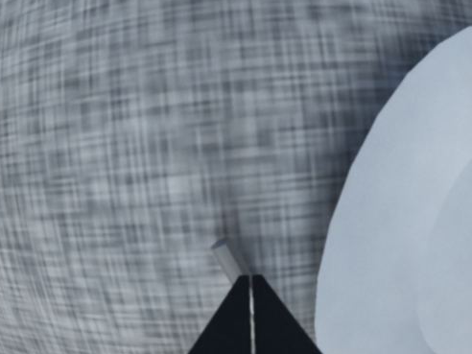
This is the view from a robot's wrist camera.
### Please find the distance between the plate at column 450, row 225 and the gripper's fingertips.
9 cm

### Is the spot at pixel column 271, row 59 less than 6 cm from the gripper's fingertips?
No

